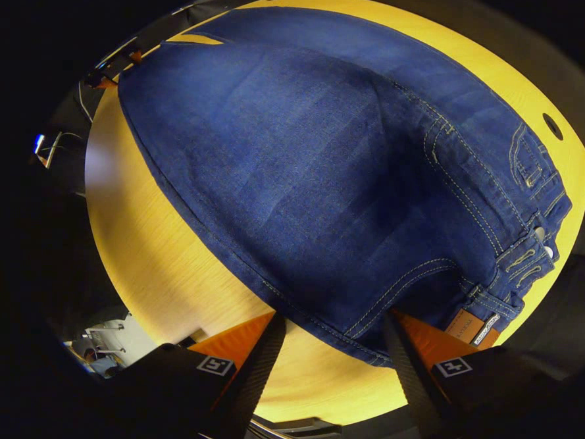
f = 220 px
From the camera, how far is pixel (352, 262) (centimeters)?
11.6
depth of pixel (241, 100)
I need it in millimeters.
131
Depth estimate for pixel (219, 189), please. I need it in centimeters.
13.5
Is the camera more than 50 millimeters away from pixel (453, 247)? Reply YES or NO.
YES
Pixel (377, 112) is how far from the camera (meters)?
0.114
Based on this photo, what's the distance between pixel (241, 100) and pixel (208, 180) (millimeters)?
72
